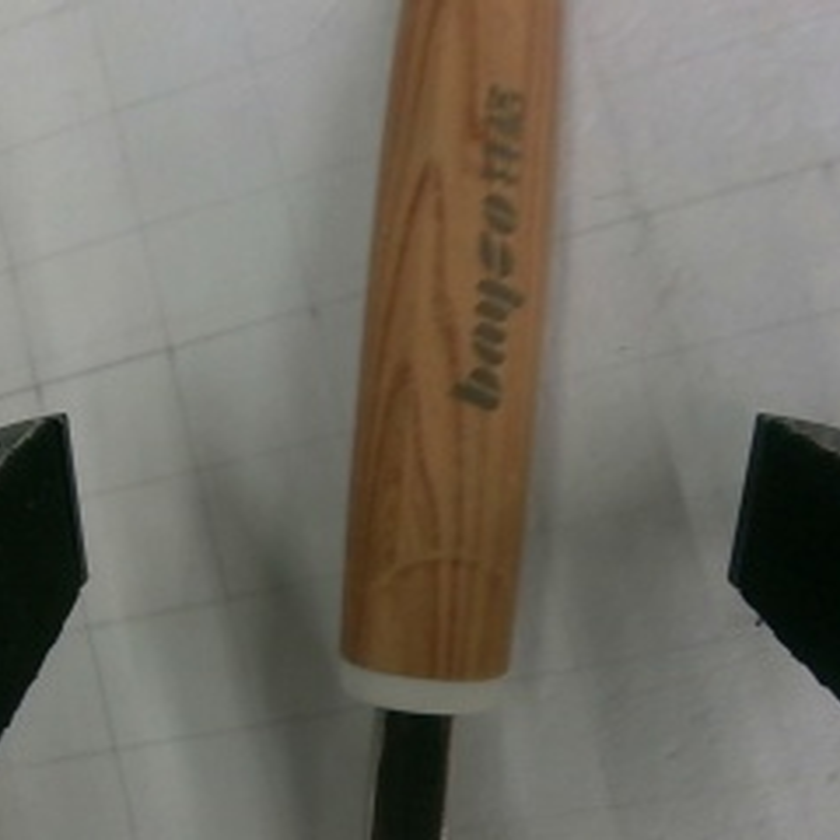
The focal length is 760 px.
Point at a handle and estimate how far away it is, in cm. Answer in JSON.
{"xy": [453, 351], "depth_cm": 9.2}
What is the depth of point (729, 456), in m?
0.10
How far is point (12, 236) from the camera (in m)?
0.12
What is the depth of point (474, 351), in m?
0.09
